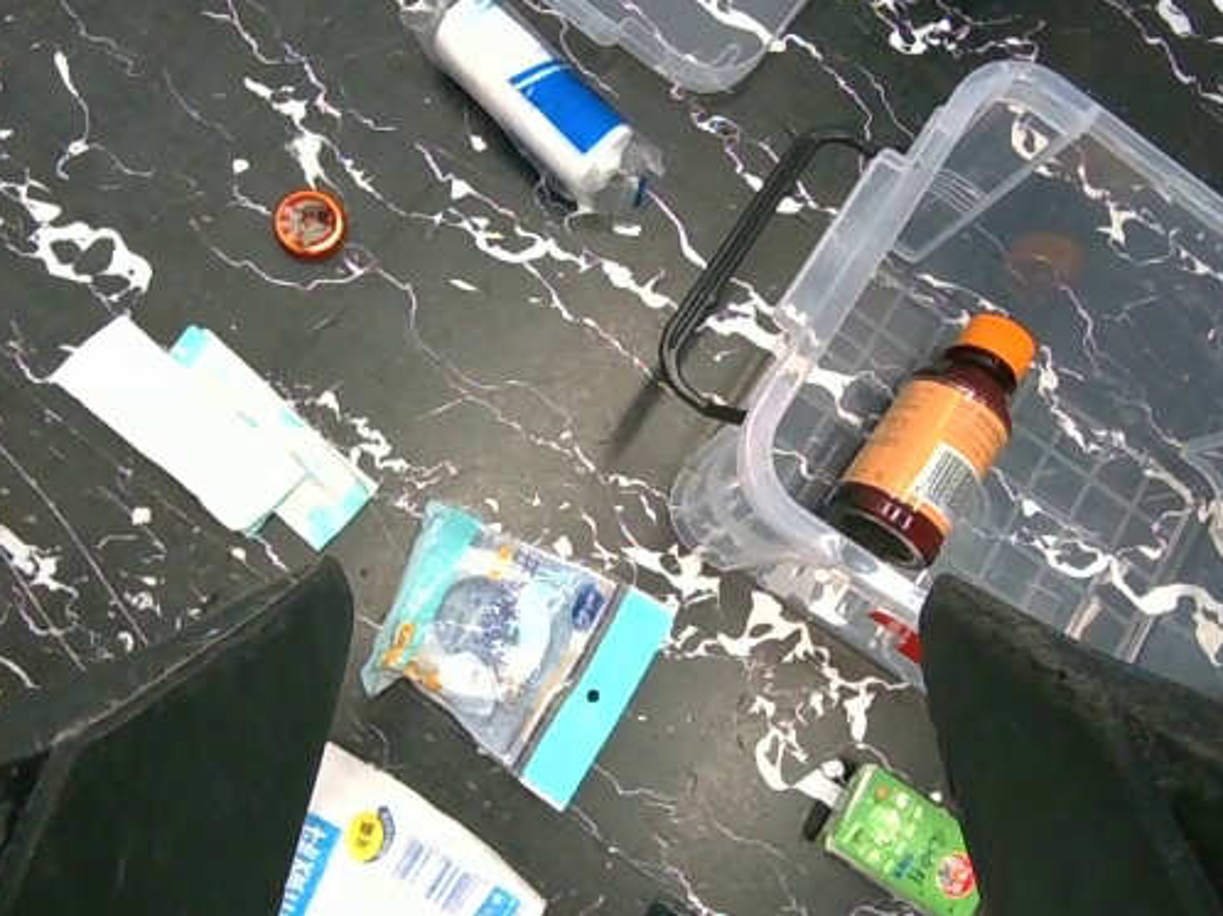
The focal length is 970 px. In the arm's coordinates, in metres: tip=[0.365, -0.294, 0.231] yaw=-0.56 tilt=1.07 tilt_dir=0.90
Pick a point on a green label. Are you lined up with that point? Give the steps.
Green label: pixel (885, 828)
Spot straight below the gripper: (528, 629)
Offset right in the picture ≈ 0.129 m
Offset up in the picture ≈ -0.069 m
Picture right, in the arm's axes = (cos(yaw), sin(yaw)) = (cos(-0.56), sin(-0.56)) = (0.847, -0.531)
Picture up, in the arm's axes = (-sin(yaw), cos(yaw)) = (0.531, 0.847)
Move = offset right × picture right + offset up × picture up = 0.129 × (0.847, -0.531) + (-0.069) × (0.531, 0.847) = (0.073, -0.127) m
Target = tip + move = (0.365, -0.294) + (0.073, -0.127) = (0.438, -0.421) m
Length of the move = √(0.073² + (-0.127)²) = 0.146 m
Lined up (within 0.02 m)? 0.146 ≥ 0.02, so no
